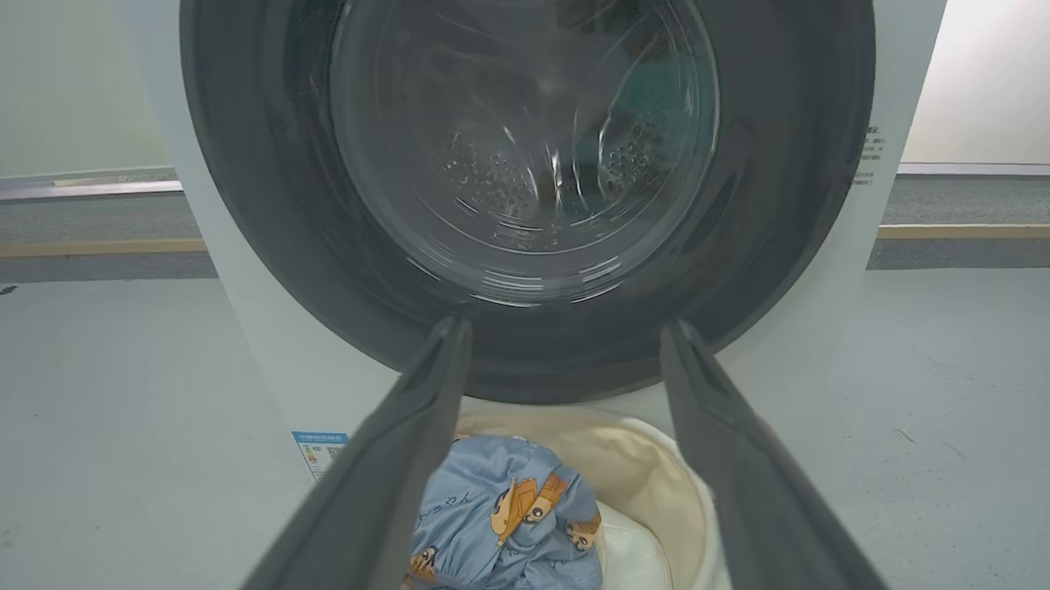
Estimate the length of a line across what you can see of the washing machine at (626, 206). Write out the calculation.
True size ~ 58.3 cm
Endpoints: (191, 206), (883, 206)
Size in the image = 883 - 191 = 692 px
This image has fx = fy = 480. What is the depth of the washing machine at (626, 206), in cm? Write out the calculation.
Distance = focal length * true size / size in the image = 480 * 58.3 / 692 = 40.4 cm
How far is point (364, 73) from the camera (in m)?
0.37
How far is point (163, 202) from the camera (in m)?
1.23
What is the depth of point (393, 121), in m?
0.40
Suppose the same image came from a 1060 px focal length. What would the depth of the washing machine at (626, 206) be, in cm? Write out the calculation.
Distance = focal length * true size / size in the image = 1060 * 58.3 / 692 = 89.3 cm
